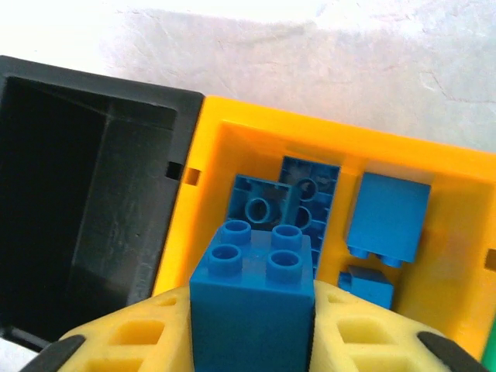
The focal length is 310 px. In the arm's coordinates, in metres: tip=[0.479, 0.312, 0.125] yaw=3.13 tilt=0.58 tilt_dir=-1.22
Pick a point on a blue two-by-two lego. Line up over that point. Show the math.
Blue two-by-two lego: at (252, 298)
Where the gripper would land: (249, 301)
Error right in the image ~ 0.005 m
Error up in the image ~ 0.006 m
Image right, in the arm's axes = (cos(yaw), sin(yaw)) = (cos(3.13), sin(3.13)) = (-1.000, 0.012)
Image up, in the arm's axes = (-sin(yaw), cos(yaw)) = (-0.012, -1.000)
Move = error right * image right + error up * image up = 0.005 * (-1.000, 0.012) + 0.006 * (-0.012, -1.000) = (-0.005, -0.006) m
Goal = tip + move = (0.479, 0.312) + (-0.005, -0.006) = (0.474, 0.306) m
Distance to move = sqrt((-0.005)**2 + (-0.006)**2) = 0.008 m
Lined up to begin with (within 0.02 m)? 0.008 < 0.02, so yes
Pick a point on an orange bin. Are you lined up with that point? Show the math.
Orange bin: at (457, 178)
Where the gripper would land: (249, 301)
Error right in the image ~ 0.072 m
Error up in the image ~ 0.039 m
Image right, in the arm's axes = (cos(yaw), sin(yaw)) = (cos(3.13), sin(3.13)) = (-1.000, 0.012)
Image up, in the arm's axes = (-sin(yaw), cos(yaw)) = (-0.012, -1.000)
Move = error right * image right + error up * image up = 0.072 * (-1.000, 0.012) + 0.039 * (-0.012, -1.000) = (-0.072, -0.038) m
Goal = tip + move = (0.479, 0.312) + (-0.072, -0.038) = (0.407, 0.274) m
Distance to move = sqrt((-0.072)**2 + (-0.038)**2) = 0.081 m
Lined up (within 0.02 m)? 0.081 >= 0.02, so no
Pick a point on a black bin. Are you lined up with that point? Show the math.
Black bin: at (77, 194)
Where the gripper would land: (249, 301)
Error right in the image ~ -0.150 m
Error up in the image ~ 0.042 m
Image right, in the arm's axes = (cos(yaw), sin(yaw)) = (cos(3.13), sin(3.13)) = (-1.000, 0.012)
Image up, in the arm's axes = (-sin(yaw), cos(yaw)) = (-0.012, -1.000)
Move = error right * image right + error up * image up = -0.150 * (-1.000, 0.012) + 0.042 * (-0.012, -1.000) = (0.149, -0.044) m
Goal = tip + move = (0.479, 0.312) + (0.149, -0.044) = (0.628, 0.268) m
Distance to move = sqrt(0.149**2 + (-0.044)**2) = 0.155 m
Lined up (within 0.02 m)? 0.155 >= 0.02, so no
